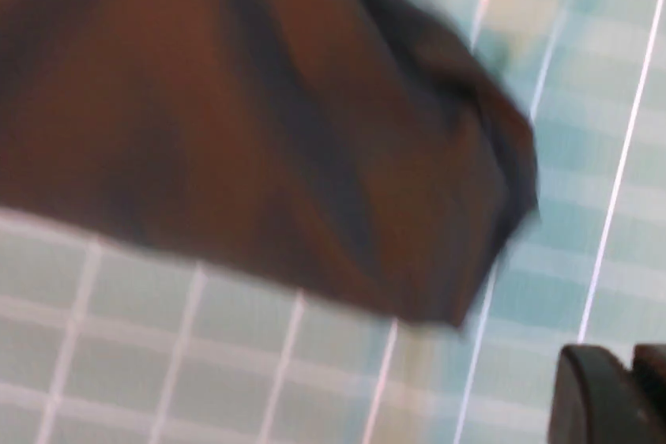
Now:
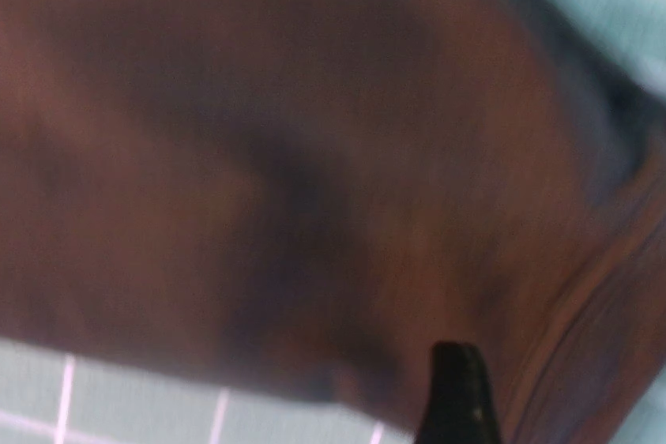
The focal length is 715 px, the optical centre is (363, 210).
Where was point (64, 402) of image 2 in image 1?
[70, 354]
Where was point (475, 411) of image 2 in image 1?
on the gripper
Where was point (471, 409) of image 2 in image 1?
on the gripper
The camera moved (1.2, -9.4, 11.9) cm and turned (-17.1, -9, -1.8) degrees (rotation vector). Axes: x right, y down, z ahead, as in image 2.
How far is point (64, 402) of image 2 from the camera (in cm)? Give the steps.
Same point in image 1: (70, 354)
Lens distortion: small
Corrected for the turn = (70, 354) rotated by (17.1, 9, 1.8) degrees = (197, 129)
Disparity in y = 129 - 402 = -273 px
Pixels from centre = 129 - 210 = -81 px
Depth = (focal length * move down - pixels from centre * move ahead) / disparity = (715 * (-9.4) - (-81) * 11.9) / (-273) = (-6721 - (-963.9)) / (-273) = -5757.1 / (-273) = 21.1 cm
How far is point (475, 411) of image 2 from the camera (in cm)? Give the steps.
Same point in image 1: it moves with the camera, so can't triangulate
Estimated depth ~ 9.1 cm
